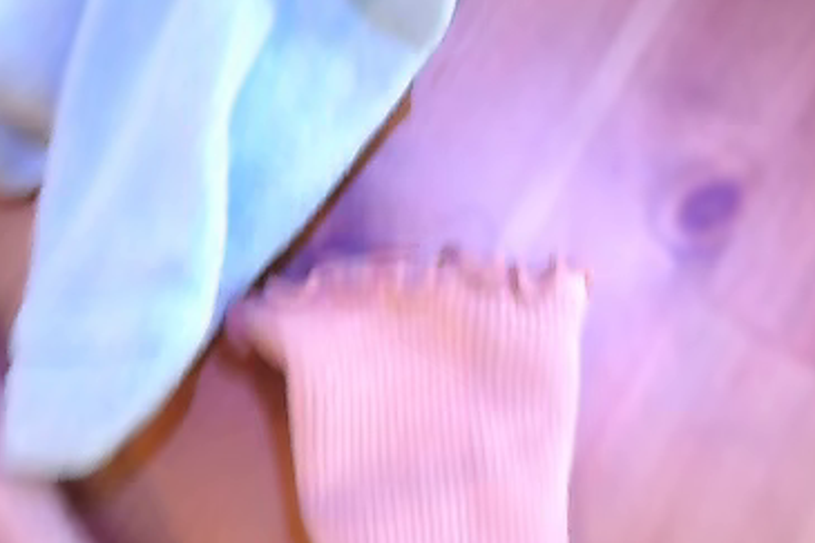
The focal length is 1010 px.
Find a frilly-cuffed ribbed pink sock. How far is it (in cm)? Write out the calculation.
Position in the image: (432, 380)
Edges: (299, 497), (573, 433)
Size in pixels = sqrt((573 - 299)^2 + (497 - 433)^2) = 281 px
Real size ≈ 5.7 cm
Distance = focal length * real size / size in pixels = 1010 * 5.7 / 281 = 20.5 cm
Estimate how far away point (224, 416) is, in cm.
21.6
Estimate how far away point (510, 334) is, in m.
0.202
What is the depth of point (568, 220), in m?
0.229
